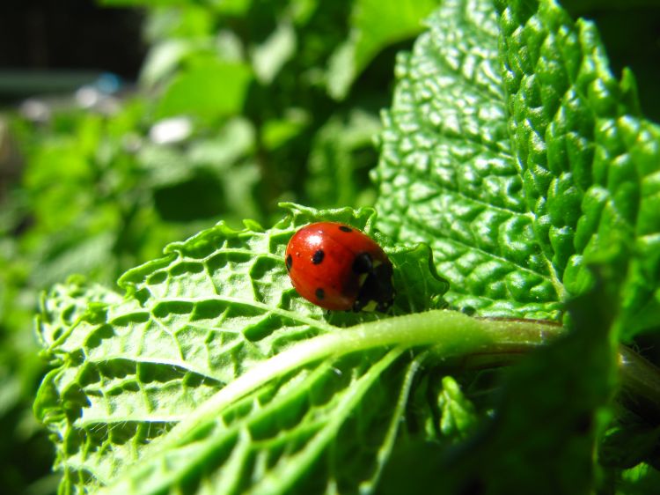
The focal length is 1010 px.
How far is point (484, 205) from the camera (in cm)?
6.6
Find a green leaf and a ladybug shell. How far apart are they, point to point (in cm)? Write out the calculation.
Green leaf: at (208, 354), depth ≈ 5.9 cm
Ladybug shell: at (339, 268), depth ≈ 6.6 cm
Difference in the image plane ≈ 0.9 cm
Depth difference = 6.6 - 5.9 = 0.7 cm
Distance = sqrt(difference in the image plane^2 + depth difference^2) = sqrt(0.9^2 + 0.7^2) = 1.1 cm
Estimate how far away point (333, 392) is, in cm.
5.5
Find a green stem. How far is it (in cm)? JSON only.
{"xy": [378, 336], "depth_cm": 5.6}
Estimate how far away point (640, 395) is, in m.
0.055
